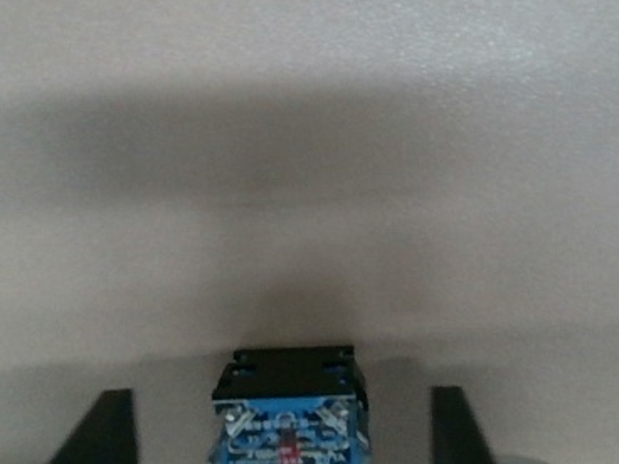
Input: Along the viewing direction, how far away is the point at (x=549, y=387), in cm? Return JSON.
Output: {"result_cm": 17.3}
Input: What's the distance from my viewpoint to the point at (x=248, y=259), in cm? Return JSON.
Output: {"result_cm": 17.0}
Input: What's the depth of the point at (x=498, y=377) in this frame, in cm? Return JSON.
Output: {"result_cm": 17.3}
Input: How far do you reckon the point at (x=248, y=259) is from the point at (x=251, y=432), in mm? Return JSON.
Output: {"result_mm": 43}
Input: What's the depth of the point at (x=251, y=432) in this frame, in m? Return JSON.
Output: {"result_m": 0.152}
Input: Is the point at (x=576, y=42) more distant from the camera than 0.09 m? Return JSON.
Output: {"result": true}
